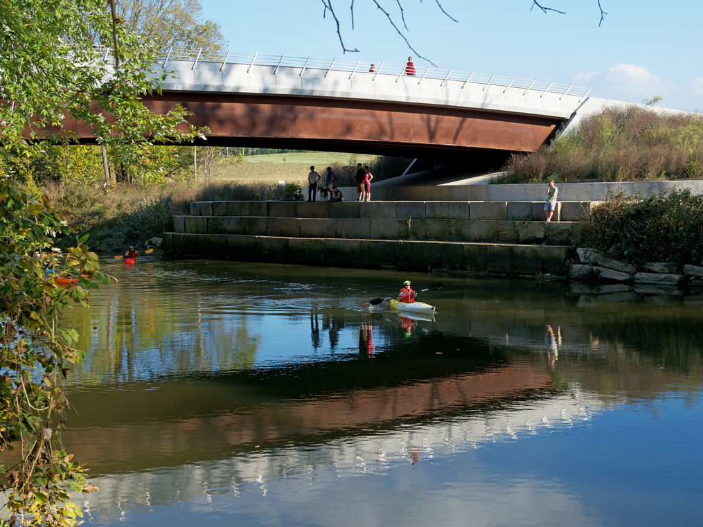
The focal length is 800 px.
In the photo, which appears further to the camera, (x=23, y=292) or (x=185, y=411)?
(x=185, y=411)

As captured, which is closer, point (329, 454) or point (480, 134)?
point (329, 454)

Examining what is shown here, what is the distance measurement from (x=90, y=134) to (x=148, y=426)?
64.6ft

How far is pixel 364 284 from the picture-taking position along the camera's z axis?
72.3 ft

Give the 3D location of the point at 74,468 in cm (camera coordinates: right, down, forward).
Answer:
(-152, 112, 440)

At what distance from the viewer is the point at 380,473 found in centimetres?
689

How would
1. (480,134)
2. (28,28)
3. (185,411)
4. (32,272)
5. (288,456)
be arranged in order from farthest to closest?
1. (480,134)
2. (28,28)
3. (185,411)
4. (288,456)
5. (32,272)

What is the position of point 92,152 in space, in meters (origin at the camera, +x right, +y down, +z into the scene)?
(-16.63, -7.12, 51.62)

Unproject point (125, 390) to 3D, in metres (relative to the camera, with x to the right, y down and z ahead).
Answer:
(-2.80, 1.58, 9.95)

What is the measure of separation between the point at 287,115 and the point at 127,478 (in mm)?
22242

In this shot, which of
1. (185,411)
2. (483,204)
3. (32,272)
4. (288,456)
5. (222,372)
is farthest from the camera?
(483,204)

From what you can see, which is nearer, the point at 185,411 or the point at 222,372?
the point at 185,411

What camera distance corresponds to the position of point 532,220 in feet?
79.8

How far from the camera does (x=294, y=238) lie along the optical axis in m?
30.0

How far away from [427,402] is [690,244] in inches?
572

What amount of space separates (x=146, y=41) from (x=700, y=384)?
11903 mm

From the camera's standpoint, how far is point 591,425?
820 centimetres

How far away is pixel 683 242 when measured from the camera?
21.2 meters

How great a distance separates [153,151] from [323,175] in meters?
28.3

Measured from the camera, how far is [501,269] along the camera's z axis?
2404cm

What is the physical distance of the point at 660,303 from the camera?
58.0 ft

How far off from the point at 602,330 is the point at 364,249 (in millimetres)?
14073

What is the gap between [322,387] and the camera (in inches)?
400
